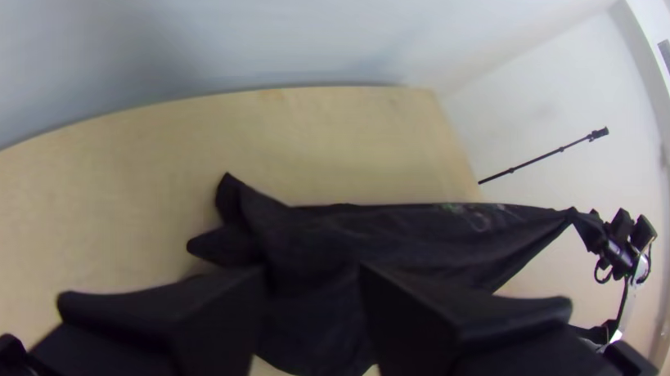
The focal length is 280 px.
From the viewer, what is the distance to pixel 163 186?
233 mm

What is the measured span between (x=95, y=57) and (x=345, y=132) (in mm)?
362

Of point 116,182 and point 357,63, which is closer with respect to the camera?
point 116,182

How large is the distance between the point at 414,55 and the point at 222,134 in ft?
1.845

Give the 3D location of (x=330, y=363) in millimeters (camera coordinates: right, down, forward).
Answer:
(-2, 196, 272)

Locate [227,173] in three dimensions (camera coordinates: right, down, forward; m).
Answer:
(-0.112, -0.016, 0.281)

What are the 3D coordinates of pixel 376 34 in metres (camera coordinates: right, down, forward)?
(0.080, -0.278, 0.456)

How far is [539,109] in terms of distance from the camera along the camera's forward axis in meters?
1.475

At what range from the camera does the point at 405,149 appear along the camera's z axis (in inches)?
21.58

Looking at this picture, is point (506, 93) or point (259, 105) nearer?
point (259, 105)

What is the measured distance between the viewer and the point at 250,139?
31.9cm

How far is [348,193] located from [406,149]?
0.217m

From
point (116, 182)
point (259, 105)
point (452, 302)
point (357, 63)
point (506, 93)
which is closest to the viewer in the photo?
point (452, 302)

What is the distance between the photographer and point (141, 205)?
213mm

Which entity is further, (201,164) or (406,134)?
(406,134)

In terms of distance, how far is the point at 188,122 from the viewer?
27.2 cm

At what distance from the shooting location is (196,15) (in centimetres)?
21.4

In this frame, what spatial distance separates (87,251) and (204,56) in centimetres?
24.7

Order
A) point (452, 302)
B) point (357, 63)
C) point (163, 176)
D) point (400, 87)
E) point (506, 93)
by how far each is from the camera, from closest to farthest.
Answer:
point (452, 302) < point (163, 176) < point (357, 63) < point (400, 87) < point (506, 93)

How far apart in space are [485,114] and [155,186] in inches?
80.06

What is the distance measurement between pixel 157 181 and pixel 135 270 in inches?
3.42

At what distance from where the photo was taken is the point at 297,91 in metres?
0.402

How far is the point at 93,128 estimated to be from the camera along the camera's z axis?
19.6cm
